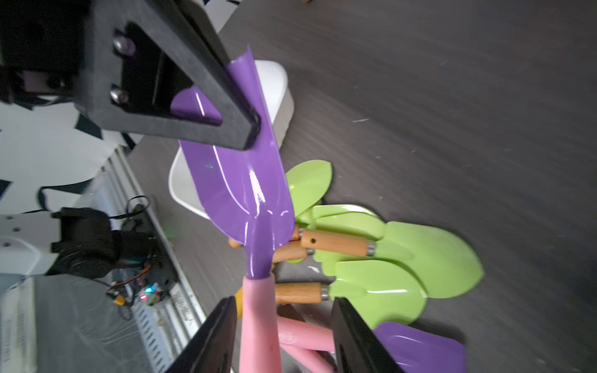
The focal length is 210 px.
If the gripper ignored the item closer to the image's top edge, which of the pink handle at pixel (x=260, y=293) or the purple blade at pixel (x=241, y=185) would it pick?
[1] the purple blade [2] the pink handle
-> [2]
Would a line sliding down from the top of the photo reach the pink handle before the purple blade?
[1] no [2] yes
-> [1]
